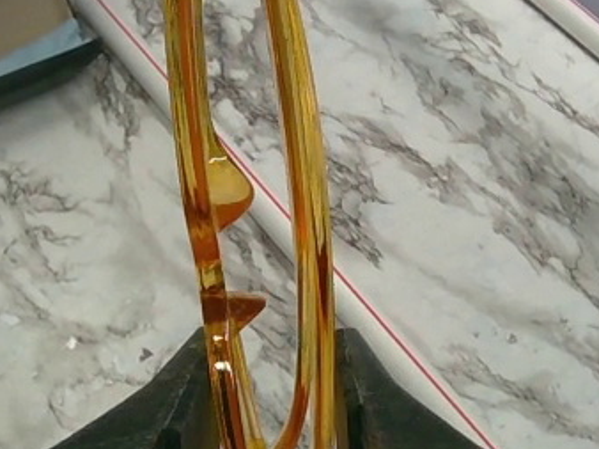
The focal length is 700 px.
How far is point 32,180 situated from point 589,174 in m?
0.43

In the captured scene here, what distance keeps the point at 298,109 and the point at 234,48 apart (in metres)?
0.48

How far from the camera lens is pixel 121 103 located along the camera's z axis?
21.25 inches

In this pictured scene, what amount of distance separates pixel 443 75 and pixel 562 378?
28.2cm

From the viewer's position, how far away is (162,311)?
1.471ft

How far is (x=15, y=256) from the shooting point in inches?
17.93

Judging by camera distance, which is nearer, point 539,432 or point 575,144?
point 539,432

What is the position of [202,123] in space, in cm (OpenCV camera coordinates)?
(-1.7, -1.7, 12.2)

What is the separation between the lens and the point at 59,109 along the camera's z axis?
0.53m

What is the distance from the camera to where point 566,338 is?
47.9 centimetres

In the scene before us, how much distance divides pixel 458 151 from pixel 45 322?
1.103ft

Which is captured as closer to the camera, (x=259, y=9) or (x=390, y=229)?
(x=390, y=229)

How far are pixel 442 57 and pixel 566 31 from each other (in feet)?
0.46

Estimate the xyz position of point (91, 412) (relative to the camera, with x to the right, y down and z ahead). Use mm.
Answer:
(-122, 111, 406)

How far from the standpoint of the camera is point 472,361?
0.46m

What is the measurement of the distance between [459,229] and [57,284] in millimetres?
286

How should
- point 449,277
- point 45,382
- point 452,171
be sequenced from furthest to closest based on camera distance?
point 452,171
point 449,277
point 45,382

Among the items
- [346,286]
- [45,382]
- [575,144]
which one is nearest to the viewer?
[45,382]

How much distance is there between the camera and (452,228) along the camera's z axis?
1.700ft

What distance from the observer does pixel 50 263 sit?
456mm

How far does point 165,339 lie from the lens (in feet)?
1.44

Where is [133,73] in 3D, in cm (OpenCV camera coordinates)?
(-12.7, -11.5, 54.0)

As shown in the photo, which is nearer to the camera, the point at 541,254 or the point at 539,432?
the point at 539,432
